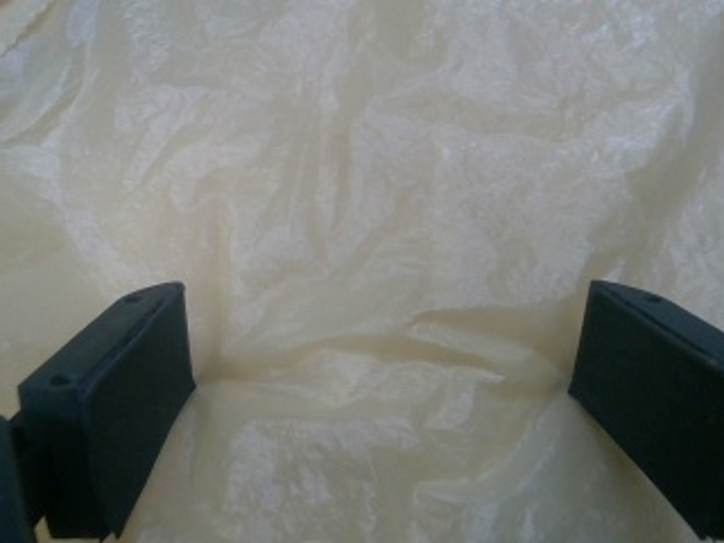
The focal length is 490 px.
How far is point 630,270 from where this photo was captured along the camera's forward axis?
0.102 m

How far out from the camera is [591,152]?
0.118 m

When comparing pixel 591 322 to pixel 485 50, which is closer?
pixel 591 322

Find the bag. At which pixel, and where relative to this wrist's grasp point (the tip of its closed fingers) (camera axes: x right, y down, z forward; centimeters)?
[367,148], offset (-0.1, -4.0, 2.1)

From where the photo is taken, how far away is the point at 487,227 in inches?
4.27

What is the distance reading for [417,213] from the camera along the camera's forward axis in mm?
112

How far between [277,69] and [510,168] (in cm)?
7.6

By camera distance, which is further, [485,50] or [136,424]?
[485,50]

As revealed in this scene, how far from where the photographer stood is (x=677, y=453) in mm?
73

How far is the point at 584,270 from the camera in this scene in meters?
0.101

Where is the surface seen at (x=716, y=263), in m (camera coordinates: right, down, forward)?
(0.070, -0.002, 0.100)

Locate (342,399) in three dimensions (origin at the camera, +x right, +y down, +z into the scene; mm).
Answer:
(-4, 24, 92)

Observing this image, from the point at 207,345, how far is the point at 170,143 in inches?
2.22

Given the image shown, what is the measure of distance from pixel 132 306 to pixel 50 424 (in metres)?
0.024

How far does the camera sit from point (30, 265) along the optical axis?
104 mm

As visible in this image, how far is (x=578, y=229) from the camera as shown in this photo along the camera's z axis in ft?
0.347

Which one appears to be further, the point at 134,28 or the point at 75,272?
the point at 134,28

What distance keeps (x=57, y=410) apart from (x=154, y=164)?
75 millimetres
